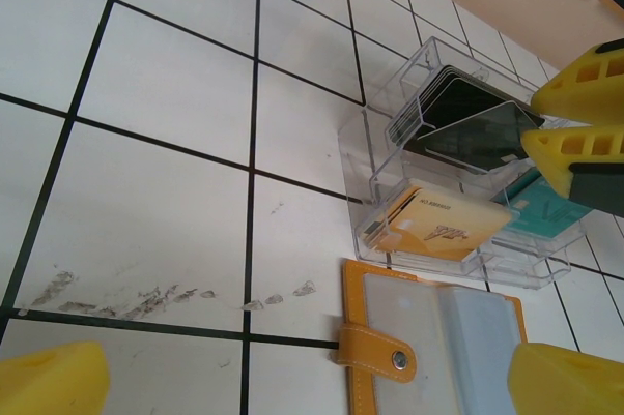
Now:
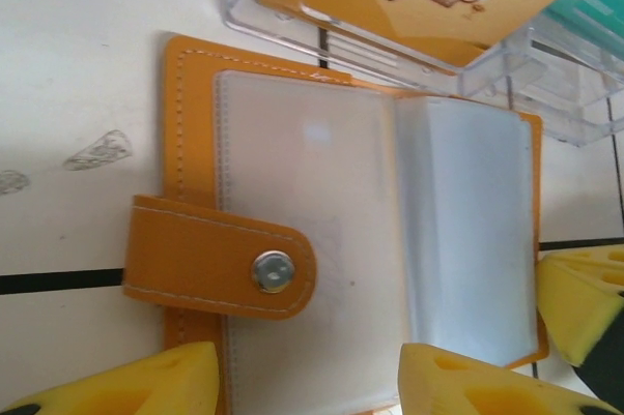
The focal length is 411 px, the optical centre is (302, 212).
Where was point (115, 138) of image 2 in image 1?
[309, 283]
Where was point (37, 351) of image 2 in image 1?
[287, 370]
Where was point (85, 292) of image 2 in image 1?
[302, 347]
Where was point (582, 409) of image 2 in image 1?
on the gripper
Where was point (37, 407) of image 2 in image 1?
on the gripper
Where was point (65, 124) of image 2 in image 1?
[293, 277]
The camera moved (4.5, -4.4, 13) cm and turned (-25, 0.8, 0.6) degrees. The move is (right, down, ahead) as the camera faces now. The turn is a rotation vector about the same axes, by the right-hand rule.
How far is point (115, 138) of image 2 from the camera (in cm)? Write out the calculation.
In image 1: (309, 283)
Lens distortion: small
Without the rotation = (309, 283) rotated by (25, -0.8, -0.6) degrees = (303, 100)
Disparity in x = 303 - 115 = 188 px
Pixels from centre = 303 - 302 = 1 px
Depth = (focal length * move right - pixels from centre * move ahead) / disparity = (411 * 4.5 - 1 * 13) / 188 = (1849.5 - 13) / 188 = 1836.5 / 188 = 9.8 cm
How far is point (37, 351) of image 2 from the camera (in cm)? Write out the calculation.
In image 1: (287, 370)
Lens distortion: small
Without the rotation = (287, 370) rotated by (25, -0.8, -0.6) degrees = (283, 184)
Disparity in x = 283 - 37 = 246 px
Pixels from centre = 283 - 302 = -19 px
Depth = (focal length * move right - pixels from centre * move ahead) / disparity = (411 * 4.5 - (-19) * 13) / 246 = (1849.5 - (-247)) / 246 = 2096.5 / 246 = 8.5 cm
